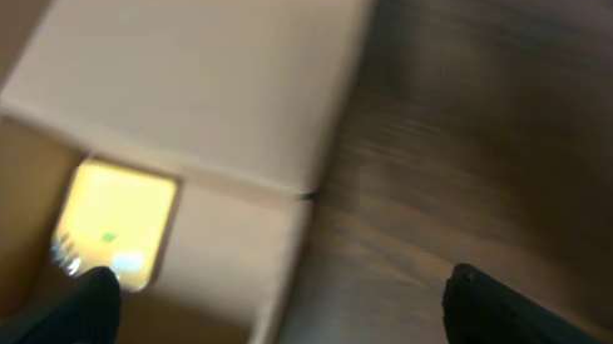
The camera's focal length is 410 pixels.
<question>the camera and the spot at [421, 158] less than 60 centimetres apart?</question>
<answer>Yes</answer>
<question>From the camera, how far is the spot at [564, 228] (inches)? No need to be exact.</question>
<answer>Maybe 12 inches.</answer>
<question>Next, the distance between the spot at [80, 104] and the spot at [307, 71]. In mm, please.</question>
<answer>Close to 129 millimetres.</answer>
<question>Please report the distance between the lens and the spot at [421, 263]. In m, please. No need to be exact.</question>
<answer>Somewhere near 0.29 metres.</answer>
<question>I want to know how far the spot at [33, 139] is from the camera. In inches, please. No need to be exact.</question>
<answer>Approximately 10 inches.</answer>
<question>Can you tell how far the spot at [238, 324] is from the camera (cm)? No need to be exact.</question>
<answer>About 29 centimetres from the camera.</answer>
